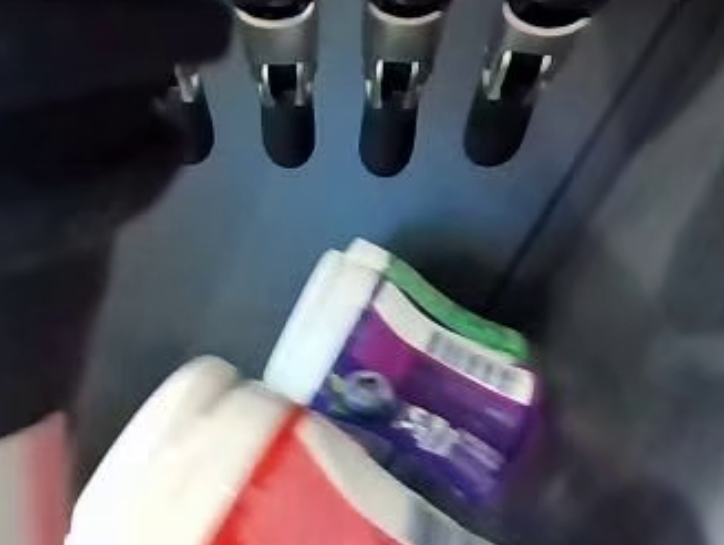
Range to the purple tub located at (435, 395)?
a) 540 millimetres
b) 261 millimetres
b) 261 millimetres
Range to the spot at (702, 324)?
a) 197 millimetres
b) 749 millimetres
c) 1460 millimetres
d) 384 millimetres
a) 197 millimetres
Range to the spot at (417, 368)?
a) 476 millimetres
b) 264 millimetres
b) 264 millimetres
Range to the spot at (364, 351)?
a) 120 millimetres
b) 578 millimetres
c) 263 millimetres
c) 263 millimetres
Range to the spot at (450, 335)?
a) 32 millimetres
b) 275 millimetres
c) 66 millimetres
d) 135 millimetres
b) 275 millimetres
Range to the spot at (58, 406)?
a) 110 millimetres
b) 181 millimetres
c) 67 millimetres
c) 67 millimetres
